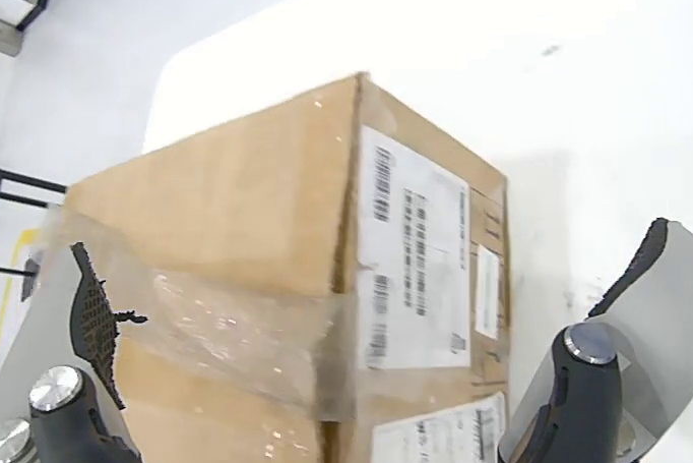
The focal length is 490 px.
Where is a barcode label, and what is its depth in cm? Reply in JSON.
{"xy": [383, 154], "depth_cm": 21.2}
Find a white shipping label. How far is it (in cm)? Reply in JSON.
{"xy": [415, 210], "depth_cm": 22.6}
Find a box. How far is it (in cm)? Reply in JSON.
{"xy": [329, 191], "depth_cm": 20.3}
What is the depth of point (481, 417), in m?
0.260
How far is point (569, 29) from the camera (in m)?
0.319
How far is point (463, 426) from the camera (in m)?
0.243
